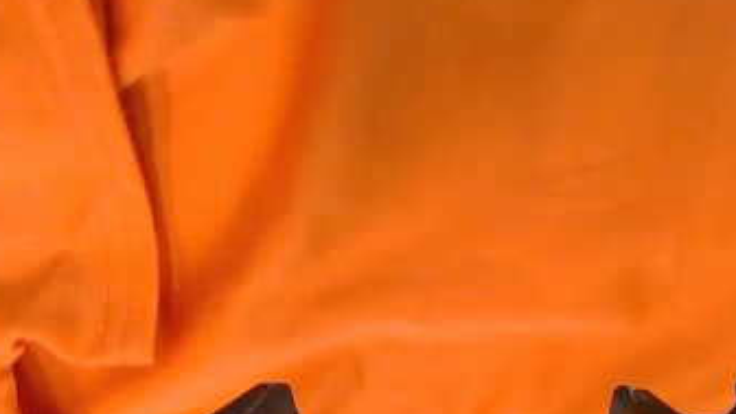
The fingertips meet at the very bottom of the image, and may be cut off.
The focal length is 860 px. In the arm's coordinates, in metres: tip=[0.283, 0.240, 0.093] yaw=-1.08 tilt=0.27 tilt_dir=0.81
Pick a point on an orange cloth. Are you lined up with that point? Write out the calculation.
Orange cloth: pixel (456, 106)
Where the gripper would land: (479, 194)
Offset right in the picture ~ -0.005 m
Offset up in the picture ~ 0.023 m
Picture right, in the arm's axes = (cos(yaw), sin(yaw)) = (cos(-1.08), sin(-1.08)) = (0.471, -0.882)
Picture up, in the arm's axes = (-sin(yaw), cos(yaw)) = (0.882, 0.471)
Move = offset right * picture right + offset up * picture up = -0.005 * (0.471, -0.882) + 0.023 * (0.882, 0.471) = (0.018, 0.015) m
Goal = tip + move = (0.283, 0.240) + (0.018, 0.015) = (0.301, 0.255) m
Distance to move = sqrt(0.018**2 + 0.015**2) = 0.023 m
Lined up (within 0.02 m)? 0.023 >= 0.02, so no
